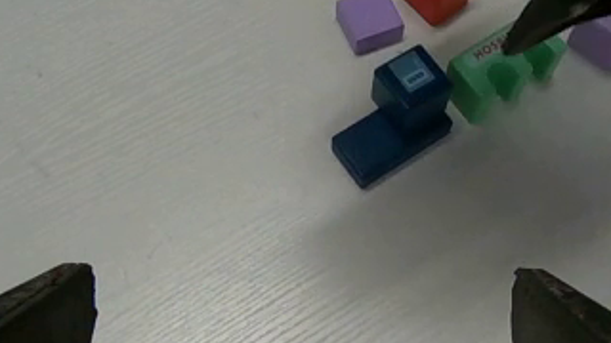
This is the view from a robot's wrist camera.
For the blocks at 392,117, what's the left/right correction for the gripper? Right: 1.5 inches.
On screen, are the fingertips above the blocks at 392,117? Nope.
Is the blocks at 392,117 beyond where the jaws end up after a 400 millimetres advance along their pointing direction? Nope.
